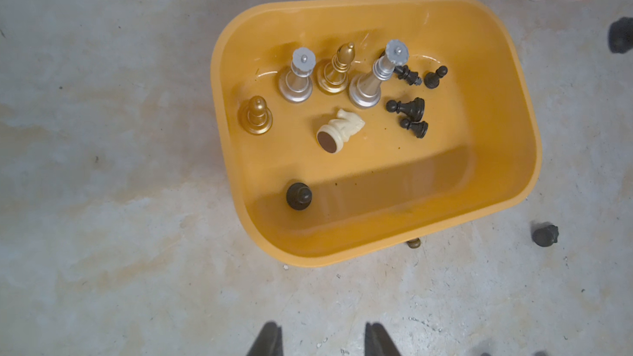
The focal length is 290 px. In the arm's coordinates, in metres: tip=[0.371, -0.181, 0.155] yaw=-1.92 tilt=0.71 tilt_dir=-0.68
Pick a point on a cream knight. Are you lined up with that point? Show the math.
Cream knight: pixel (342, 128)
Where the gripper would land if lowered vertically: (265, 270)
Offset right in the picture ≈ 0.059 m
Offset up in the picture ≈ 0.107 m
Picture right, in the arm's axes = (cos(yaw), sin(yaw)) = (cos(-1.92), sin(-1.92)) = (-0.342, -0.940)
Picture up, in the arm's axes = (-sin(yaw), cos(yaw)) = (0.940, -0.342)
Move = offset right × picture right + offset up × picture up = 0.059 × (-0.342, -0.940) + 0.107 × (0.940, -0.342) = (0.080, -0.092) m
Target = tip + move = (0.371, -0.181) + (0.080, -0.092) = (0.451, -0.273) m
Length of the move = √(0.080² + (-0.092)²) = 0.122 m
Lined up (within 0.02 m)? 0.122 ≥ 0.02, so no
